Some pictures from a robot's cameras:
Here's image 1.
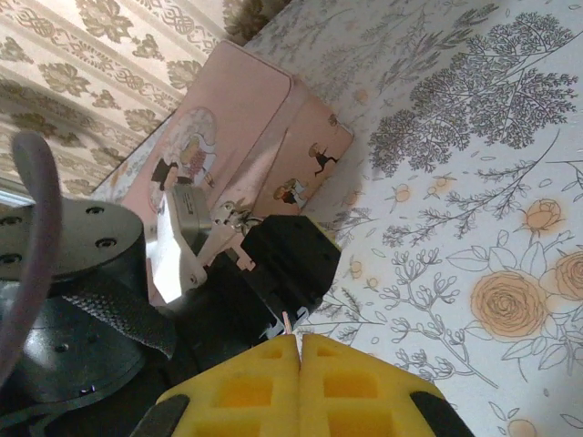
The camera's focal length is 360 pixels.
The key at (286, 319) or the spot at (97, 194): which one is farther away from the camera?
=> the spot at (97, 194)
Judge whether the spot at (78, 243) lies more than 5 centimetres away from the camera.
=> yes
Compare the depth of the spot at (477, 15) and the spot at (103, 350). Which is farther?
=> the spot at (477, 15)
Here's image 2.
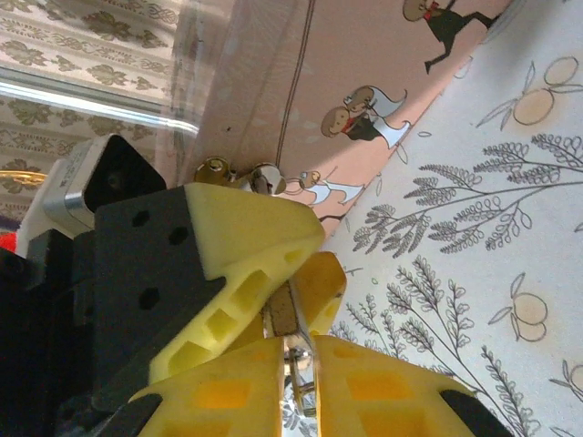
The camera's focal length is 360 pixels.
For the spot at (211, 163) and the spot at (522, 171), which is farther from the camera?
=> the spot at (211, 163)
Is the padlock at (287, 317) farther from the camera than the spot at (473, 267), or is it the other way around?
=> the spot at (473, 267)
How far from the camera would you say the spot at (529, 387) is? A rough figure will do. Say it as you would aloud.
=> ten centimetres
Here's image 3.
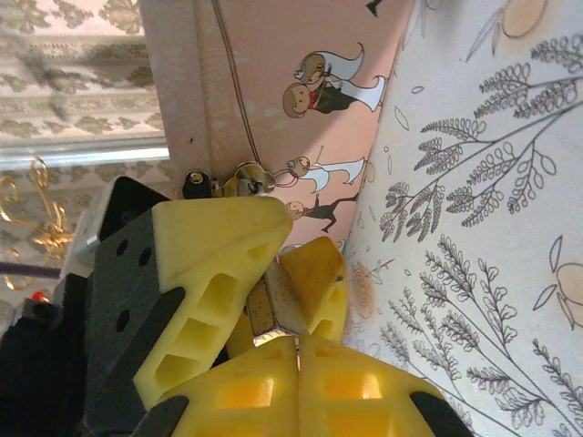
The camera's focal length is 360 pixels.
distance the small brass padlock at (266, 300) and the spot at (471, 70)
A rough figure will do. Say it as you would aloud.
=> eight centimetres
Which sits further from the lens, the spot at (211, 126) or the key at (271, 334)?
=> the spot at (211, 126)
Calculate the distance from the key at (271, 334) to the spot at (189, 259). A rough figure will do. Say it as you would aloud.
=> three centimetres
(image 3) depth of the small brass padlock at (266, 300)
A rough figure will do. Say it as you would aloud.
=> ten centimetres
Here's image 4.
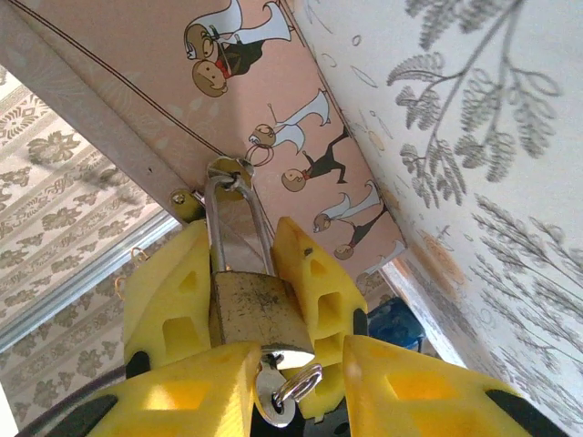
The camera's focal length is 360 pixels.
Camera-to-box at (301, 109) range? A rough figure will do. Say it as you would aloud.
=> fifteen centimetres
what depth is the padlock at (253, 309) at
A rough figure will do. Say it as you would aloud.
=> ten centimetres
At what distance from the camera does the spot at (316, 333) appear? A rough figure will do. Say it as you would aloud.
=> eleven centimetres
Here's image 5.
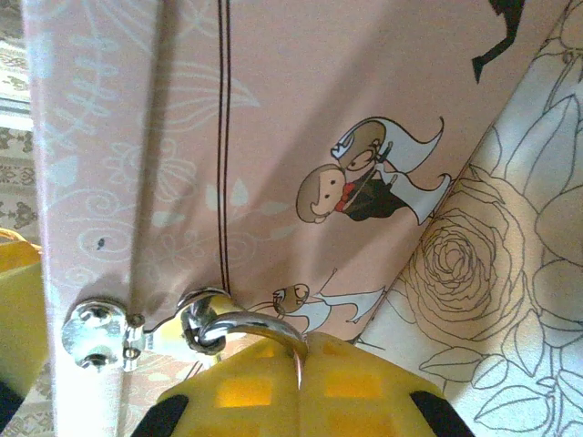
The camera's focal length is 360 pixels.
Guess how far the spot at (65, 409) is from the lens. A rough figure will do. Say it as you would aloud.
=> eight centimetres
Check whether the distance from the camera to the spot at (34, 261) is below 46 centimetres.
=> yes
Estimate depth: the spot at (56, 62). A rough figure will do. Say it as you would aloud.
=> four centimetres
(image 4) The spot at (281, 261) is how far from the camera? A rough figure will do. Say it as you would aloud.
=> twelve centimetres
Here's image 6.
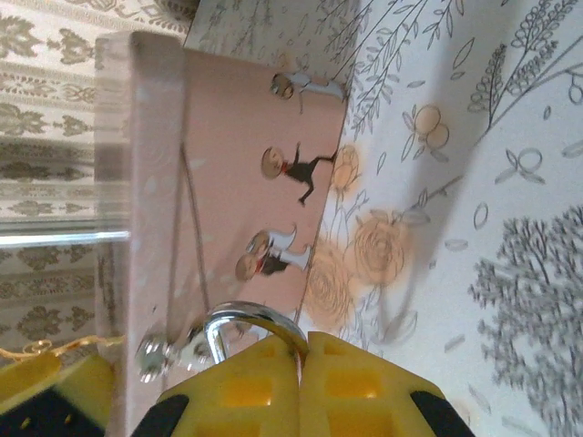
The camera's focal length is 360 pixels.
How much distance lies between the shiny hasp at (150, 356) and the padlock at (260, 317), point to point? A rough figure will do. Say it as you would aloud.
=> nine centimetres
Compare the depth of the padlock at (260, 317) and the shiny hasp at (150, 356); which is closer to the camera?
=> the padlock
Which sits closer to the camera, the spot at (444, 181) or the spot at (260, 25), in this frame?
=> the spot at (444, 181)
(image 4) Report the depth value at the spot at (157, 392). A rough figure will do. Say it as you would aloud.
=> seven centimetres
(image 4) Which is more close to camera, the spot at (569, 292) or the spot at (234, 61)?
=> the spot at (569, 292)
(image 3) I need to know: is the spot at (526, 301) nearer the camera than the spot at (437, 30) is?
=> yes
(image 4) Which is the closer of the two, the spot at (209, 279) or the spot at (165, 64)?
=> the spot at (209, 279)
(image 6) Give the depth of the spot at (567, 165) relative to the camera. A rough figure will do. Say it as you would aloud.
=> nine centimetres
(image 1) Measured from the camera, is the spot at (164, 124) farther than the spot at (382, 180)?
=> yes
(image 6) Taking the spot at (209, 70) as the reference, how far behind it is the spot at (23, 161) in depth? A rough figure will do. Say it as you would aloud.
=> forty centimetres
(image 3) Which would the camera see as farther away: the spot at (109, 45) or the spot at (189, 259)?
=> the spot at (109, 45)
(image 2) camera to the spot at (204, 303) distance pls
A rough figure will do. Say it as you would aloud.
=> eight centimetres
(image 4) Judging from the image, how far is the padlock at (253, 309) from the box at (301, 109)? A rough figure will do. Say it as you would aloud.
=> nine centimetres
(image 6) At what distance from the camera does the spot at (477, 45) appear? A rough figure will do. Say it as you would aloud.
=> eleven centimetres
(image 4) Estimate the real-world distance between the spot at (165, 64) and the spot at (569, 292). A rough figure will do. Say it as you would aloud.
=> thirteen centimetres
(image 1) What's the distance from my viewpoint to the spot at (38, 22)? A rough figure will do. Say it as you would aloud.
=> forty-nine centimetres
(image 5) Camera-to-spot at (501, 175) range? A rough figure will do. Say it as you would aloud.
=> eight centimetres
